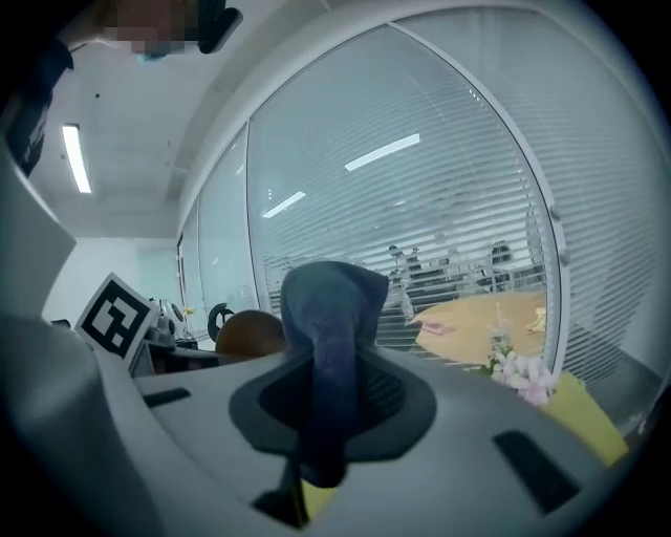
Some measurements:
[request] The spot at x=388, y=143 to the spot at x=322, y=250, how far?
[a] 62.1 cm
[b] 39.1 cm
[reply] [b] 39.1 cm
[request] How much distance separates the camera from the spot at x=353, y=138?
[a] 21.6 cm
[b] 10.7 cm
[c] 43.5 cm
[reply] [c] 43.5 cm
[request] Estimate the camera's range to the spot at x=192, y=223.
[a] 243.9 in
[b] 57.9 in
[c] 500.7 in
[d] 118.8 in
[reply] [b] 57.9 in
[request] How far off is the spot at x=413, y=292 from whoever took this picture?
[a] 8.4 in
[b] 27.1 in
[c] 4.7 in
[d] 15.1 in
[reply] [d] 15.1 in
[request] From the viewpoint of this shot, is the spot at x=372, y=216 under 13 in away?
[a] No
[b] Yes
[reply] [a] No
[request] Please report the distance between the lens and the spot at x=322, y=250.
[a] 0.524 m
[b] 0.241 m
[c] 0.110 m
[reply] [a] 0.524 m
